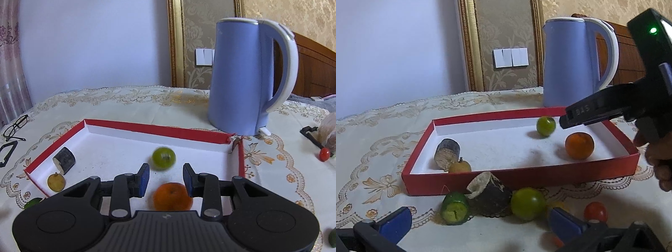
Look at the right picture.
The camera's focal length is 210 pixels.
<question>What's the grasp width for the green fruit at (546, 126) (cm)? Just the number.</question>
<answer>3.5</answer>
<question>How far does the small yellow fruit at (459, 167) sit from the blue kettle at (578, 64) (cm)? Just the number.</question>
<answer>36.2</answer>
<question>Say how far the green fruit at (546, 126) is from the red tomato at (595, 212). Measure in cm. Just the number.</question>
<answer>20.1</answer>
